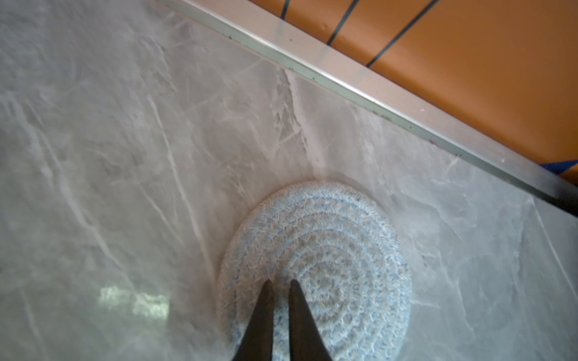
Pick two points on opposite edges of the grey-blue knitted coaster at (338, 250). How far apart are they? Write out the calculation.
True span ≈ 10.6 cm
Edges: (220, 271), (409, 271)
Span in pixels = 409 − 220 = 189 px
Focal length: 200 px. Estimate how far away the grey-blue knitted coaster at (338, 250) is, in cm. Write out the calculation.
Depth = focal length × true span / span in pixels = 200 × 10.6 / 189 = 11.2 cm
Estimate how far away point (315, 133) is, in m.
0.119
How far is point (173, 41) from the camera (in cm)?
10.4
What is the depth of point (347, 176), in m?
0.121
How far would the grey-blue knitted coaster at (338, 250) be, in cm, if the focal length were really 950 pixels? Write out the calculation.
Depth = focal length × true span / span in pixels = 950 × 10.6 / 189 = 53.3 cm
